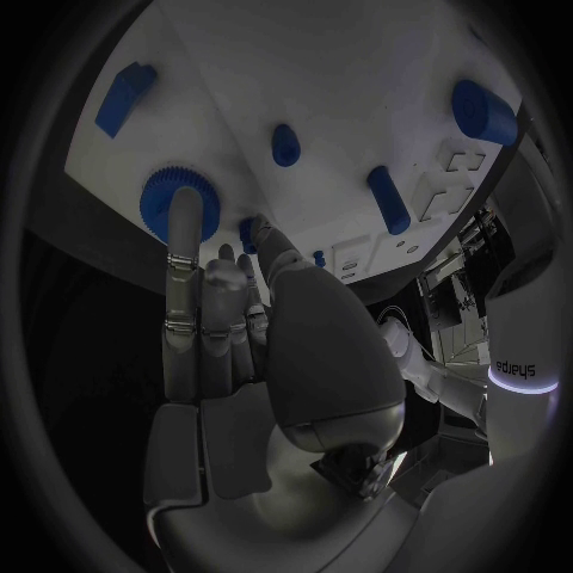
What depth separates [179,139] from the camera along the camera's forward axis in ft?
0.218

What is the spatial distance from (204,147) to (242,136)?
0.096 feet

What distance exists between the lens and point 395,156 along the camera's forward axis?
8.0cm

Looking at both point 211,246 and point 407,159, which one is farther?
point 211,246

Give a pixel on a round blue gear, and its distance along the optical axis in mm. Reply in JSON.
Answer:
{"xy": [159, 198], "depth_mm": 81}

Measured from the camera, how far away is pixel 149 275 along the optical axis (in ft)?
0.607

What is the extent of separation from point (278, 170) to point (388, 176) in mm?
76

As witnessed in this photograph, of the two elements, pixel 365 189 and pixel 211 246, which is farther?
pixel 211 246

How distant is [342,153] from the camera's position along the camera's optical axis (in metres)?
0.080

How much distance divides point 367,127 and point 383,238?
6.07 inches

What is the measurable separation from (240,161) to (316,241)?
0.122 meters

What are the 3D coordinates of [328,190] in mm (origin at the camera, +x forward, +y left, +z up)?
(105, -33, 54)

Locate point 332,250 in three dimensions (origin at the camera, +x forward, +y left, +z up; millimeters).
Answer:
(211, -68, 38)

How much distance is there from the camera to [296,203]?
0.372ft

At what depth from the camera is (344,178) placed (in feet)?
0.316

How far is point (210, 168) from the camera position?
0.292 ft

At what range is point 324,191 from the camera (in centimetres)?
10.6

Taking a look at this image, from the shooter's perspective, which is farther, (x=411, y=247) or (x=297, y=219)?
(x=411, y=247)
